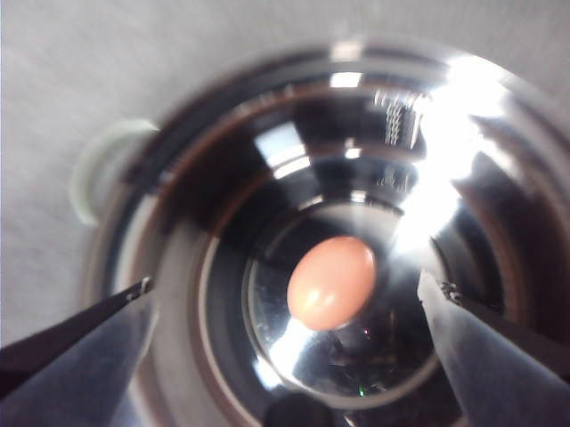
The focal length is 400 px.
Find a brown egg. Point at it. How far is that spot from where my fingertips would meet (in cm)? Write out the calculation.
Where the fingertips would meet: at (291, 289), depth ≈ 13.4 cm
Brown egg: at (331, 282), depth ≈ 21.0 cm
Ahead = object depth - fingertip depth = 21.0 - 13.4 = 7.6 cm
Right of the fingertips ≈ 2.1 cm
Down from the fingertips ≈ 1.1 cm
Total distance = sqrt(ahead^2 + right^2 + down^2) = sqrt(7.6^2 + 2.1^2 + 1.1^2) = 8.0 cm
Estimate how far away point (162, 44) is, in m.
0.414
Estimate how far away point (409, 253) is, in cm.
26.8
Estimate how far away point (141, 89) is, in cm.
39.9
